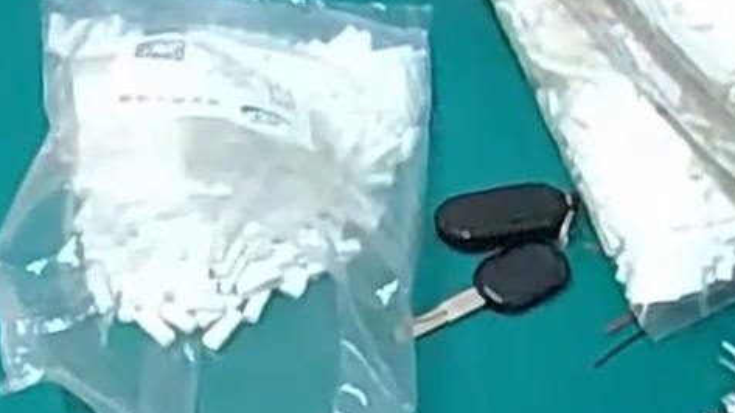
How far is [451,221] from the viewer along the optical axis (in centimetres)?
50.3

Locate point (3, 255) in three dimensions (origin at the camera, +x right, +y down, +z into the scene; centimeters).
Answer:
(-12.4, 1.7, 39.9)

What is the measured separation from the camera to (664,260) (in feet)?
1.561

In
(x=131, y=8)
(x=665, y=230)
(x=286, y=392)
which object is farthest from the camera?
(x=131, y=8)

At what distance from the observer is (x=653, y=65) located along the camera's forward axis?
1.563 ft

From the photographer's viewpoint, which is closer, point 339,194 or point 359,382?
point 359,382

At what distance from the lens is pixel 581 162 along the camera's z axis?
51.0 cm

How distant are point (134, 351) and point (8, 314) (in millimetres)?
73

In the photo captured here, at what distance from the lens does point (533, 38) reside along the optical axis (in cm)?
54.2

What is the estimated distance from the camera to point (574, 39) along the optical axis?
52.4cm

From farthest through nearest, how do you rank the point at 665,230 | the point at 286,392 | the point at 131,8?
1. the point at 131,8
2. the point at 665,230
3. the point at 286,392

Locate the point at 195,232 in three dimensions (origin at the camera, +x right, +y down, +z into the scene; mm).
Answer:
(-71, 11, 482)

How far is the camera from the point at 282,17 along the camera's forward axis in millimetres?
552

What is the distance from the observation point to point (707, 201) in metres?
0.478

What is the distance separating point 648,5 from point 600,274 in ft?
0.382

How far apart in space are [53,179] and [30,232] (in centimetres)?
2.0

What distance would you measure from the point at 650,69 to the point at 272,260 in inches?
6.90

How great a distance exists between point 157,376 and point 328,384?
0.220 feet

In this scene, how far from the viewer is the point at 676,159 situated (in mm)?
487

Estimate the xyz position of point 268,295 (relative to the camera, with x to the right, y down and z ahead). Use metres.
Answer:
(-0.041, 0.037, 0.475)

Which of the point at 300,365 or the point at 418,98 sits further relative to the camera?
the point at 418,98

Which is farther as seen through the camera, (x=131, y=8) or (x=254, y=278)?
(x=131, y=8)

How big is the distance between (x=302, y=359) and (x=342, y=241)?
0.217ft
